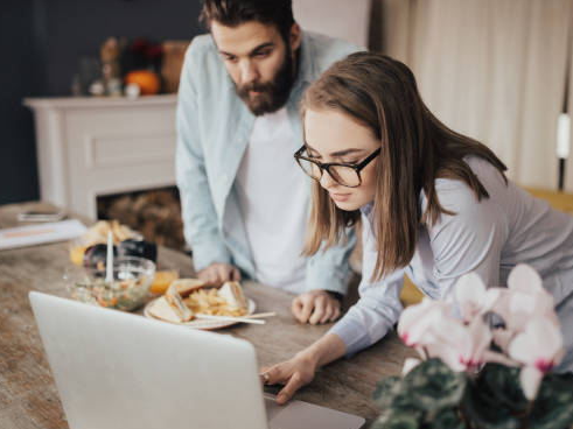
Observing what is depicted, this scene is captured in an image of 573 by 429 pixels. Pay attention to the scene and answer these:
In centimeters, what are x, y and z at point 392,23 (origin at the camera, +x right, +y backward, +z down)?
(85, -474, -153)

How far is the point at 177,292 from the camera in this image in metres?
1.57

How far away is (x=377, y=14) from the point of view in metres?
4.82

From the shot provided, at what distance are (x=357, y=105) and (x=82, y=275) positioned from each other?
1035 millimetres

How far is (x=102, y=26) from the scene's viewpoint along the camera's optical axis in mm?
4615

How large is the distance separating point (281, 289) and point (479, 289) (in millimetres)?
1179

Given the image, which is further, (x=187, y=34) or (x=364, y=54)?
(x=187, y=34)

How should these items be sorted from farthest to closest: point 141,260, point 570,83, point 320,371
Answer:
1. point 570,83
2. point 141,260
3. point 320,371

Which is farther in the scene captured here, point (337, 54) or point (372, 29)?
point (372, 29)

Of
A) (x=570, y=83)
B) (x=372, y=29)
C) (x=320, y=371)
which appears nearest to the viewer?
(x=320, y=371)

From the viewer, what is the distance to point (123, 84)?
482cm

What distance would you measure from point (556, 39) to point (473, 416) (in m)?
4.08

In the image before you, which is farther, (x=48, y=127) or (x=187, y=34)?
(x=187, y=34)

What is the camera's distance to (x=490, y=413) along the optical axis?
25.3 inches

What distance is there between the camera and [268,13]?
61.1 inches

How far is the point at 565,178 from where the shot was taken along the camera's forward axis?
4233 mm

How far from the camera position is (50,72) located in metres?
4.45

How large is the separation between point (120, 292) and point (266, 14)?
2.65 ft

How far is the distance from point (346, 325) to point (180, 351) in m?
0.57

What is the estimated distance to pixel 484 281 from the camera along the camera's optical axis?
1074 mm

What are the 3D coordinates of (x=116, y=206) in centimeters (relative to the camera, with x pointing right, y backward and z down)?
(-133, -471, -6)

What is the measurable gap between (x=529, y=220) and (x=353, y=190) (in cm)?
39

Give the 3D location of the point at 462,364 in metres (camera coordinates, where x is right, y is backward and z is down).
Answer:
(0.19, -0.63, 0.16)
